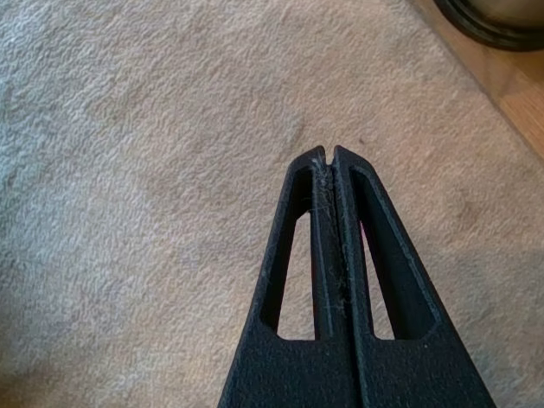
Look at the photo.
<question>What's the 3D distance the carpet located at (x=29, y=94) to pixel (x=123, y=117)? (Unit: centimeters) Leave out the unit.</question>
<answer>10.9</answer>
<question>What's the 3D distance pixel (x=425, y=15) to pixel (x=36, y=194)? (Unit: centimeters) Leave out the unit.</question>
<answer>48.9</answer>
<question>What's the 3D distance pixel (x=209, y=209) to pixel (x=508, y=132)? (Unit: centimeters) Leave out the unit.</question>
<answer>35.4</answer>
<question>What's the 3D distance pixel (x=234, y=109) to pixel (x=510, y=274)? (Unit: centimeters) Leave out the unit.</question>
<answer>36.7</answer>
